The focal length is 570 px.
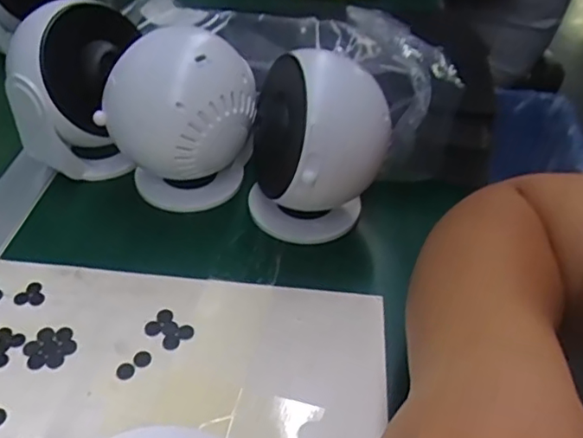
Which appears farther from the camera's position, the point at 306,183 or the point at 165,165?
the point at 165,165

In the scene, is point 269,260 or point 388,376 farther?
point 269,260

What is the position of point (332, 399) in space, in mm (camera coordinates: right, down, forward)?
(23, 103, 327)

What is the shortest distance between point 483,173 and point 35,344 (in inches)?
13.96

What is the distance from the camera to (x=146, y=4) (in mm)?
577

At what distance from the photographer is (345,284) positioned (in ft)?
1.275

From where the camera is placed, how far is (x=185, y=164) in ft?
1.304

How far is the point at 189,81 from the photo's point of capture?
37.1 centimetres

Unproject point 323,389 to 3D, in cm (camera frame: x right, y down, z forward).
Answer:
(1.8, 9.9, 33.0)

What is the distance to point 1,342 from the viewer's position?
0.345 metres

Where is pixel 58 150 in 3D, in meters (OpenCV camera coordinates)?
(-0.179, -0.053, 0.439)

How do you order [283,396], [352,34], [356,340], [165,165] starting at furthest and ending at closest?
[352,34], [165,165], [356,340], [283,396]

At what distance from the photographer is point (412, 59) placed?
1.391 feet

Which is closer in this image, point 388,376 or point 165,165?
point 388,376

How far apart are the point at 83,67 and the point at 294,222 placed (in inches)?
7.48

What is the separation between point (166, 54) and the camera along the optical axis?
376 millimetres

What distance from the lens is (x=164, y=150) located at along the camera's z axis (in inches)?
15.23

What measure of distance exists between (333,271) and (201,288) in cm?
9.1

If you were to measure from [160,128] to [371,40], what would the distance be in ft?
0.839

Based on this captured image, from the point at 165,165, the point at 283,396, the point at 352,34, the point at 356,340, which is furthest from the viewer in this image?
the point at 352,34

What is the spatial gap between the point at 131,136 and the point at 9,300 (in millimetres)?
133

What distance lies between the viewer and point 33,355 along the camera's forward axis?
13.33 inches

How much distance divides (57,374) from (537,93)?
2.797 ft
